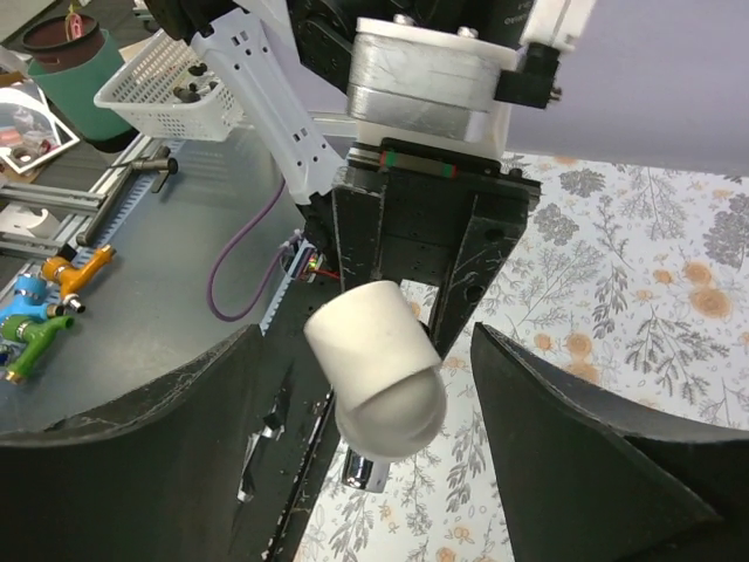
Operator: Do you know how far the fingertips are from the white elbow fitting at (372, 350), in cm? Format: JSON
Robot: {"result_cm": 2.0}
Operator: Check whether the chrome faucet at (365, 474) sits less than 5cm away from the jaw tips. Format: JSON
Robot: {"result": false}
